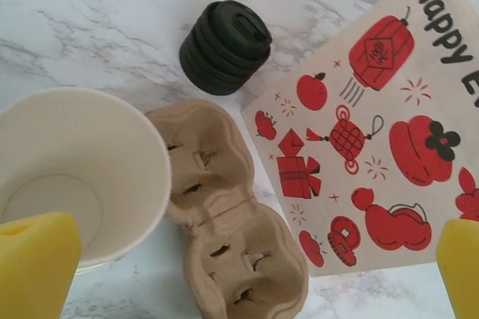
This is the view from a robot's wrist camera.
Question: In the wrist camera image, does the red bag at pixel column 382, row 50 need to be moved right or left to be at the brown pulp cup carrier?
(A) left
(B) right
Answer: (A)

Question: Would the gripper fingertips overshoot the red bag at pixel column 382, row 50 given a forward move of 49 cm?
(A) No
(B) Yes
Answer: (B)

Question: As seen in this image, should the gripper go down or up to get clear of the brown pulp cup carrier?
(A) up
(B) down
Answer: (A)

